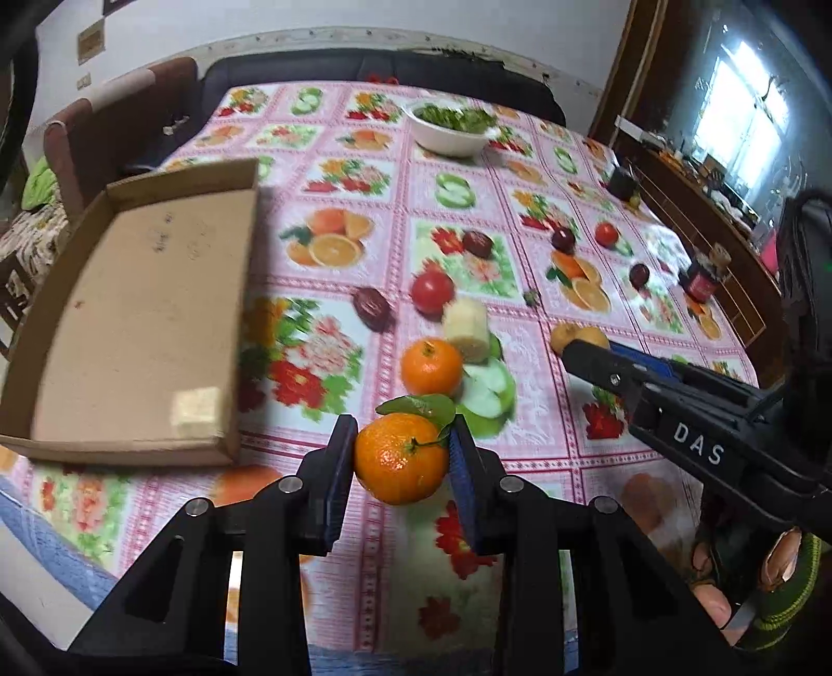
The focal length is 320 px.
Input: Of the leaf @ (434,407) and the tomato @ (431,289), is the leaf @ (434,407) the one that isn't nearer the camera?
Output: No.
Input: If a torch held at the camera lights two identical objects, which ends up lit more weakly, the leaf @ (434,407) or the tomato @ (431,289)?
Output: The tomato.
